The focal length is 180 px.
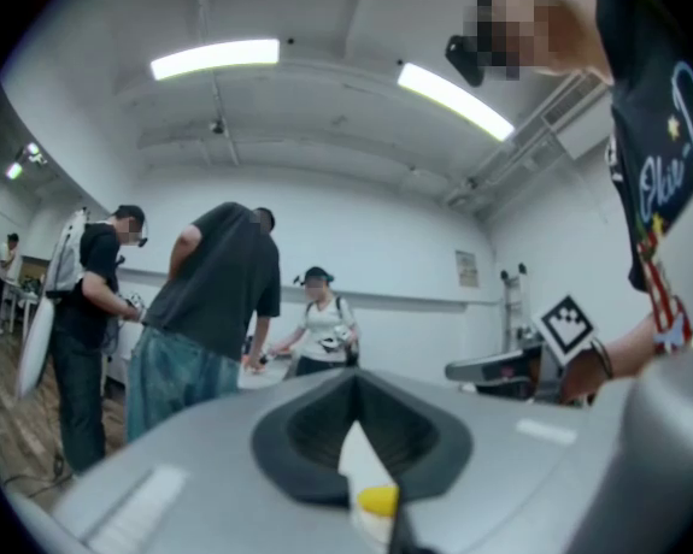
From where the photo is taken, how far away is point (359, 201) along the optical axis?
223.9 cm

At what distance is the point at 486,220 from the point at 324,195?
2.753 metres

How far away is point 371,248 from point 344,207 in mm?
623

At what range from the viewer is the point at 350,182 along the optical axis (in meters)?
2.297

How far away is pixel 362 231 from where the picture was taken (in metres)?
2.124

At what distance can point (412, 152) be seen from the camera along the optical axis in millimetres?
2028

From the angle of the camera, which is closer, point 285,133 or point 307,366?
point 307,366

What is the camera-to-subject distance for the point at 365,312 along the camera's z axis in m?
1.936

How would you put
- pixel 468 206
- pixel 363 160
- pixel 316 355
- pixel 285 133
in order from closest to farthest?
pixel 316 355 < pixel 285 133 < pixel 363 160 < pixel 468 206

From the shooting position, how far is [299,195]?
209.1cm

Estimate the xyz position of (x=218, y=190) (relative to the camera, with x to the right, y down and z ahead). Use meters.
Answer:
(-1.594, -1.070, 1.897)

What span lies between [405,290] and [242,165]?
2.662 m

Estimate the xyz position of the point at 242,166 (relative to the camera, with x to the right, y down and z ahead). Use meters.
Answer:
(-1.394, -1.471, 2.049)

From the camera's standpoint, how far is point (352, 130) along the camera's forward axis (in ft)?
6.013

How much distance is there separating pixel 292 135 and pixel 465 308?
3.125 meters

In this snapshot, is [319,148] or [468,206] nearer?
[319,148]

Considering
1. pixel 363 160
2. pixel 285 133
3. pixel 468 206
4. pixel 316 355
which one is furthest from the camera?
pixel 468 206

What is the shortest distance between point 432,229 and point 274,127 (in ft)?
8.056

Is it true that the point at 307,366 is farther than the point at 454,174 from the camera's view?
No

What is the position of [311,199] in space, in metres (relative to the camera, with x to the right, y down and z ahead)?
(-0.431, -0.949, 2.109)

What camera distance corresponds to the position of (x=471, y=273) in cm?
234.4

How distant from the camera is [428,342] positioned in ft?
6.561

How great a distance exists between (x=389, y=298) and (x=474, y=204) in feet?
7.407
